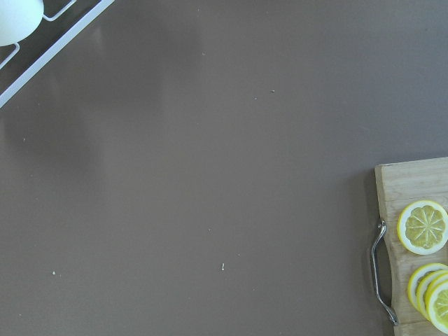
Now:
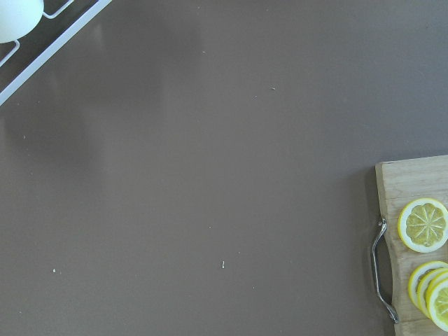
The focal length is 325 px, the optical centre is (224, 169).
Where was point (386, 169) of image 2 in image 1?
[386, 171]
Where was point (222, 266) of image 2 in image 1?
[222, 268]
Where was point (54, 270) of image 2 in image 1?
[53, 272]
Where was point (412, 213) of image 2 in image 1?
[412, 215]
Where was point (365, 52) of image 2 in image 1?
[365, 55]
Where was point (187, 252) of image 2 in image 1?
[187, 254]
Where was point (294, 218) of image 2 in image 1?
[294, 220]
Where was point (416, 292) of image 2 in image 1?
[416, 294]
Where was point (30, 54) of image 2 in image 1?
[30, 57]
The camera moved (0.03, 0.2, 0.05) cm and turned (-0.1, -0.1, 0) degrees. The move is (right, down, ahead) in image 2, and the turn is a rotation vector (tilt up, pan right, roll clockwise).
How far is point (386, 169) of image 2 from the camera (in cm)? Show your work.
Match in image 1: (386, 171)
Lens distortion: small
With the camera's turn undone = (386, 171) rotated by (0.1, 0.1, 0) degrees = (387, 170)
Shift in x = 387 - 386 = 1 px, too small to triangulate
Estimated depth ≈ 35.7 cm
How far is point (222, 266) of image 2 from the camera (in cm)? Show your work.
Match in image 1: (222, 268)
Lens distortion: small
With the camera's turn undone = (222, 268) rotated by (0.1, 0.1, 0) degrees = (223, 267)
Shift in x = 223 - 222 = 1 px, too small to triangulate
Estimated depth ≈ 36.7 cm
